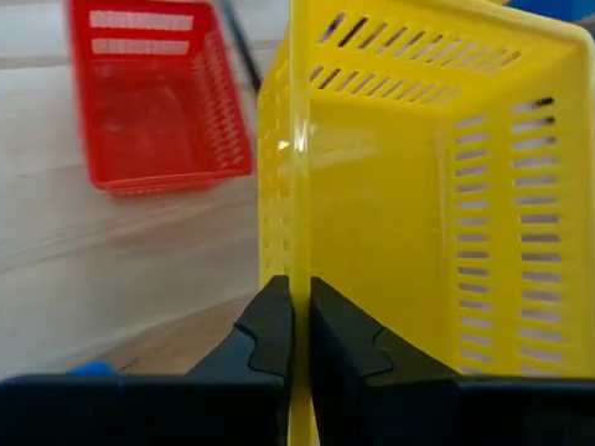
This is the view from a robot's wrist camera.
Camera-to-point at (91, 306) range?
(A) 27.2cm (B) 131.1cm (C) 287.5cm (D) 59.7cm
A

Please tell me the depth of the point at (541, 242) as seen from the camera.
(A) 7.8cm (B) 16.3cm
B

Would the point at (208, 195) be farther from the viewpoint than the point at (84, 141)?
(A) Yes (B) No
A

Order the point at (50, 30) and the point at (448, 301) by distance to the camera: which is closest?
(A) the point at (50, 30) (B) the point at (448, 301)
B

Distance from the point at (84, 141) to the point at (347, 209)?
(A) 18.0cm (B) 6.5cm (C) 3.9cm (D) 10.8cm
A

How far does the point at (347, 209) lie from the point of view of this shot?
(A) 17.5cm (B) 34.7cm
A

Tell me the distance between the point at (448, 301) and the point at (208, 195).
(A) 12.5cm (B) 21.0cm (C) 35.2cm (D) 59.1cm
B

